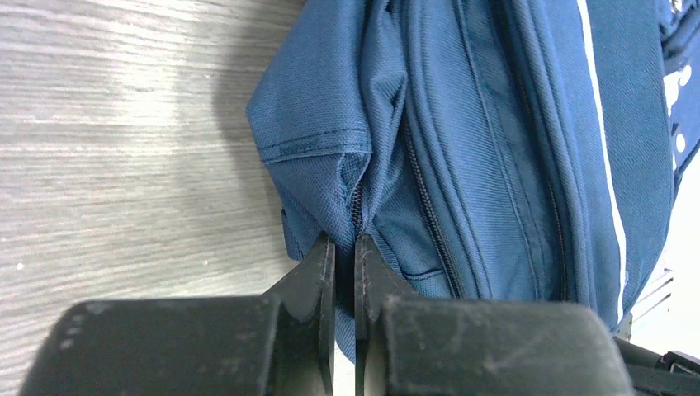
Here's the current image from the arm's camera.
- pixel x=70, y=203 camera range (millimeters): 141
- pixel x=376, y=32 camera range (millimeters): 127
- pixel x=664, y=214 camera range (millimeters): 232
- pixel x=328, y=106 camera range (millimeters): 122
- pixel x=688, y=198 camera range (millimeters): 587
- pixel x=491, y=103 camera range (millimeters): 148
